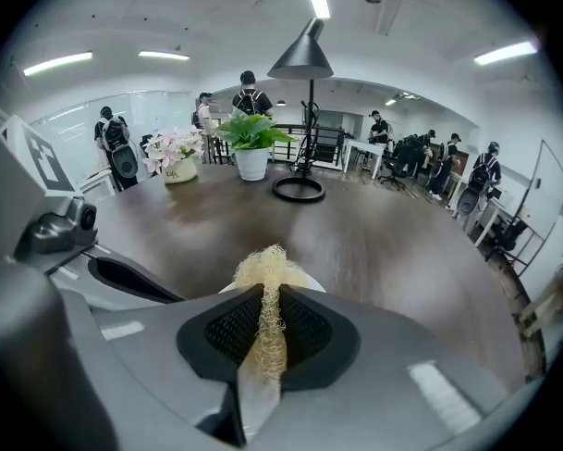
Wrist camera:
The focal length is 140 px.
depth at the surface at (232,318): 68 mm
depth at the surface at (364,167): 3295 mm
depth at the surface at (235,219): 249 mm
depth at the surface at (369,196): 354 mm
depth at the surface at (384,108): 2572 mm
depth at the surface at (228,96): 3055 mm
